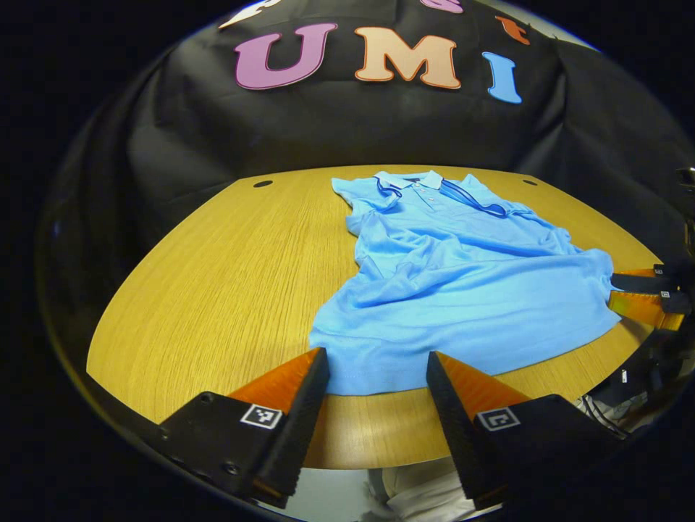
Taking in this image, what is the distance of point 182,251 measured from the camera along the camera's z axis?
0.982 ft

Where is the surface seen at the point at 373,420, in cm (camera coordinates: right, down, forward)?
(1.2, 11.2, 11.1)

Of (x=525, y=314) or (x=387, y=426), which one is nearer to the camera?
(x=387, y=426)

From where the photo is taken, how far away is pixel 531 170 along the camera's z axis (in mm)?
622

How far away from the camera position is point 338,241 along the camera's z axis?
288 mm

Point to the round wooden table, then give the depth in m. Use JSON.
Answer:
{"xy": [221, 275], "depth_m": 0.244}

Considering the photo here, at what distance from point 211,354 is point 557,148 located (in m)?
1.162

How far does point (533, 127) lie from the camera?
50.2 centimetres

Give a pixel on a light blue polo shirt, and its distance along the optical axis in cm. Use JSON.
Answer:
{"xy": [453, 290], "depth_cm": 18.9}

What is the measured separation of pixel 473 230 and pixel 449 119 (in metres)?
0.548

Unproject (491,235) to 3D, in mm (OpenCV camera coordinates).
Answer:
(195, -42, 269)

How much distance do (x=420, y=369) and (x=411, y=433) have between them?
0.053 meters

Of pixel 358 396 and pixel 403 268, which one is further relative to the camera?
pixel 403 268

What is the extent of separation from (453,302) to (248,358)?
176 mm

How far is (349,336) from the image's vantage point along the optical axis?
163 mm

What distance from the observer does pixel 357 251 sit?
0.832ft

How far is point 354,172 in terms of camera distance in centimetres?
60.1

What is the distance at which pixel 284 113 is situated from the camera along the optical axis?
0.543 meters

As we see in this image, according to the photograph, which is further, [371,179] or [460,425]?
[371,179]
